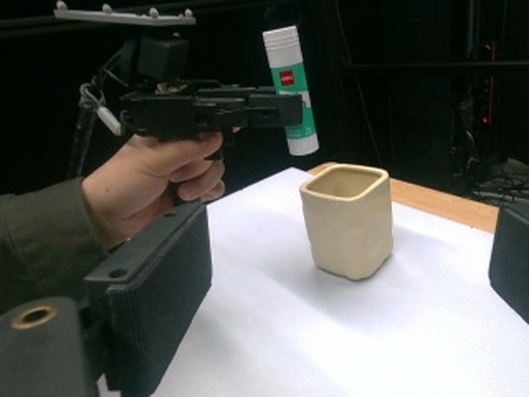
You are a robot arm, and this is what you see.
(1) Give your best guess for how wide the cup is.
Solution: Roughly 3.7 inches.
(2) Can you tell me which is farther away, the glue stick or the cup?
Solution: The cup.
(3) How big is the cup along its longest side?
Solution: Roughly 5.3 inches.
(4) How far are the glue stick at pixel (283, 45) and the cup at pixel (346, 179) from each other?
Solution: Roughly 8.0 inches.
